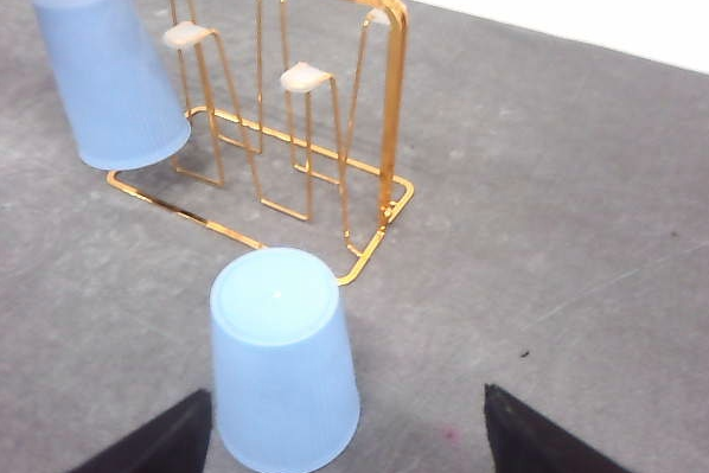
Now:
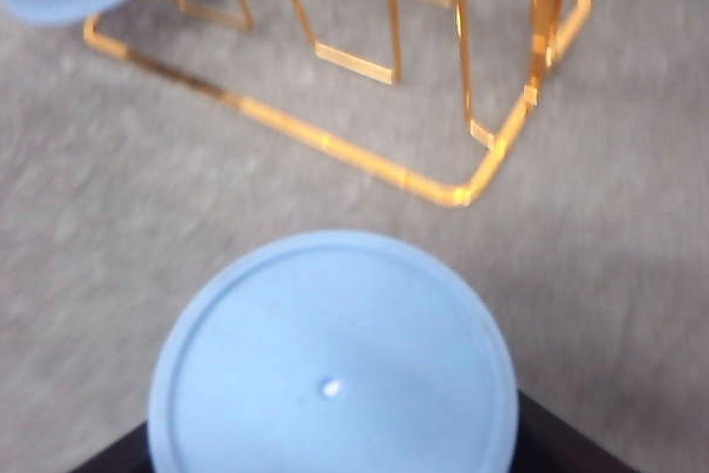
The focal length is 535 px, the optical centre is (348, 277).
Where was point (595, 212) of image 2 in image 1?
[413, 292]
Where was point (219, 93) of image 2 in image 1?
[200, 219]
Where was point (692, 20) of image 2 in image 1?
[464, 204]
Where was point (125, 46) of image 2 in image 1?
[136, 188]
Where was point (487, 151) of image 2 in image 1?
[358, 258]
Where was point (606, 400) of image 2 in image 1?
[415, 382]
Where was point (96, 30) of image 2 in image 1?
[116, 177]
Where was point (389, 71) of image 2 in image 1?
[304, 216]
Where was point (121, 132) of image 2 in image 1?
[133, 237]
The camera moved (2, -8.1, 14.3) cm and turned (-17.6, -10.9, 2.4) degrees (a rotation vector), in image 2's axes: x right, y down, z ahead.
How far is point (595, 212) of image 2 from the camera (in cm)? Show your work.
In image 1: (413, 292)
Lens distortion: small
With the camera's turn undone = (413, 292) rotated by (17.6, 10.9, -2.4) degrees = (523, 115)
Parallax in y = 115 − 212 = -97 px
Pixels from centre = 115 − 277 = -162 px
Depth = (focal length × move down − pixels from centre × move ahead) / parallax = (535 × (-8.1) − (-162) × 14.3) / (-97) = (-4333.5 − (-2316.6)) / (-97) = -2016.9 / (-97) = 20.8 cm
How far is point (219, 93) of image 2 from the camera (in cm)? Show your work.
In image 1: (200, 219)
Lens distortion: small
With the camera's turn undone = (200, 219) rotated by (17.6, 10.9, -2.4) degrees = (292, 51)
Parallax in x = 292 − 219 = 73 px
Pixels from centre = 292 − 348 = -56 px
Depth = (focal length × move right − pixels from centre × move ahead) / parallax = (535 × 2 − (-56) × 14.3) / 73 = (1070 − (-800.8)) / 73 = 1870.8 / 73 = 25.6 cm
